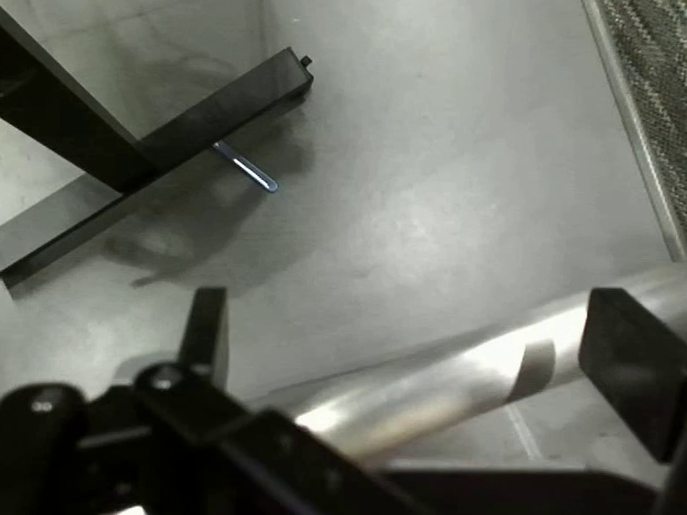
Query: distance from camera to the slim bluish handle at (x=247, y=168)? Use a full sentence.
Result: The scene depth at the slim bluish handle at (x=247, y=168) is 97.4 centimeters.
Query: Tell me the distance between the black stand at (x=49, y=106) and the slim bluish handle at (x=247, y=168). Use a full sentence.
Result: Between the black stand at (x=49, y=106) and the slim bluish handle at (x=247, y=168), the distance is 39.1 centimeters.
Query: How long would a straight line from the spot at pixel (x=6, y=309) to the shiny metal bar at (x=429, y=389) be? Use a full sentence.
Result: The vector from the spot at pixel (x=6, y=309) to the shiny metal bar at (x=429, y=389) has a length of 96.0 centimeters.
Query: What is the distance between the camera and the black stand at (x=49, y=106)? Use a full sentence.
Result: From the lens, the black stand at (x=49, y=106) is about 61.0 centimeters away.
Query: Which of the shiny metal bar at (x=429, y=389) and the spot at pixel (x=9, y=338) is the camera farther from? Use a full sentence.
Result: For the shiny metal bar at (x=429, y=389) versus the spot at pixel (x=9, y=338), the deeper object is the spot at pixel (x=9, y=338).
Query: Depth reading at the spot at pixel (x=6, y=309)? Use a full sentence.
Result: Looking through the camera, the spot at pixel (x=6, y=309) is about 97.0 centimeters away.
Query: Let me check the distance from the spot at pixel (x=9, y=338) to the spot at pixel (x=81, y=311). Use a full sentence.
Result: The spot at pixel (x=9, y=338) and the spot at pixel (x=81, y=311) sit about 12.0 centimeters from each other.
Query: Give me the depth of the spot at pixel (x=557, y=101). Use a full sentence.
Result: The spot at pixel (x=557, y=101) has a depth from the camera of 99.8 centimeters.
